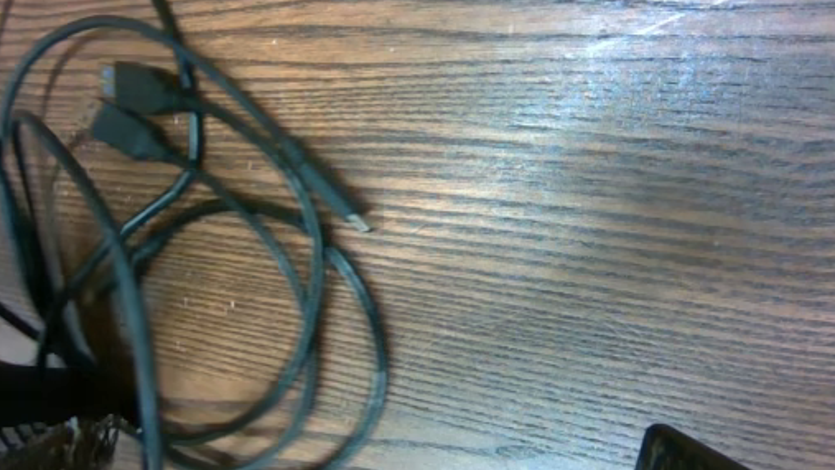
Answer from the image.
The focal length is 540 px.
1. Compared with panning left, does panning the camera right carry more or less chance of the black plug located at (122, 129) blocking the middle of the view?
Less.
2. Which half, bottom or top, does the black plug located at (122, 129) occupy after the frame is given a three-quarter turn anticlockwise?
Top.
